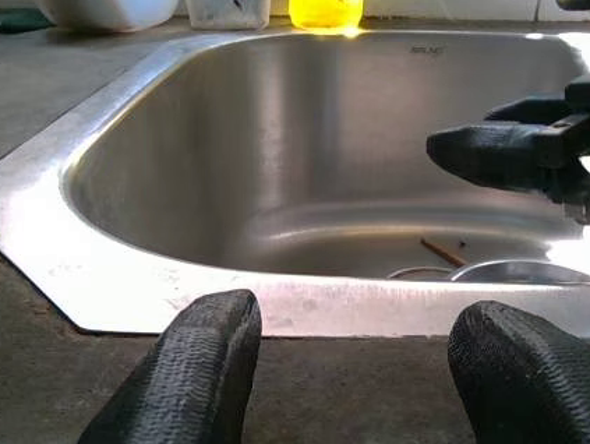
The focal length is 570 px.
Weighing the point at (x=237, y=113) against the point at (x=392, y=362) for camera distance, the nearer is the point at (x=392, y=362).
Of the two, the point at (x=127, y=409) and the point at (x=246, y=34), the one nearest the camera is the point at (x=127, y=409).
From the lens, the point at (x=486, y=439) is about 8.7 cm away.
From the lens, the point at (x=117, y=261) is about 14.9 cm away.
